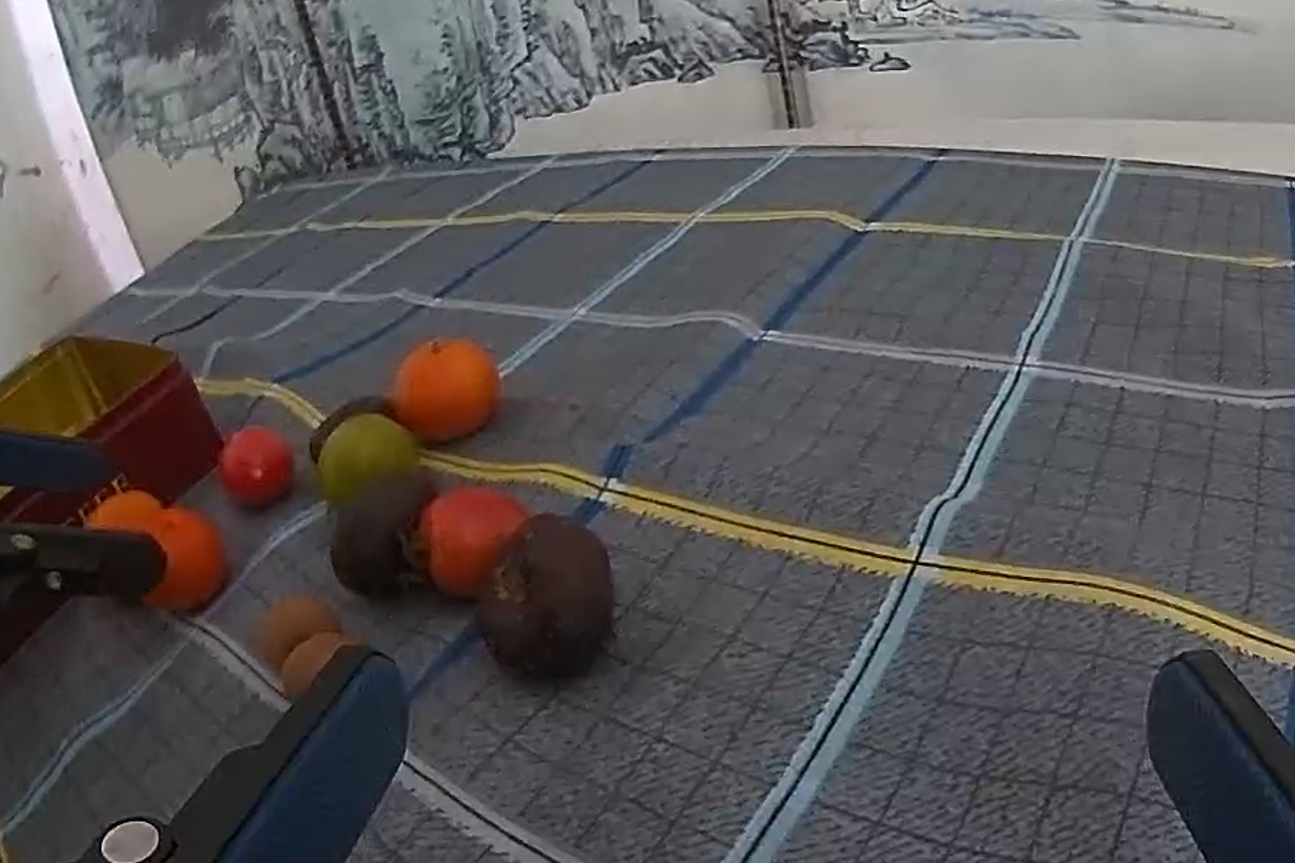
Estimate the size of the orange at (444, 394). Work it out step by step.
True size ≈ 3.8 cm
Edge pixels: (444, 339), (444, 441)
Apparent size = 441 − 339 = 102 px
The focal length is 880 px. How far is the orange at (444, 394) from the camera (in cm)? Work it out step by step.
Distance = focal length × true size ÷ apparent size = 880 × 3.8 ÷ 102 = 32.8 cm
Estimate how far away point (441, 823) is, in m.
0.179
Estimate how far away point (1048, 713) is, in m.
0.182
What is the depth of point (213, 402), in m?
0.393
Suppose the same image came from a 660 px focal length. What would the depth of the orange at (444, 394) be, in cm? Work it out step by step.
Distance = focal length × true size ÷ apparent size = 660 × 3.8 ÷ 102 = 24.6 cm
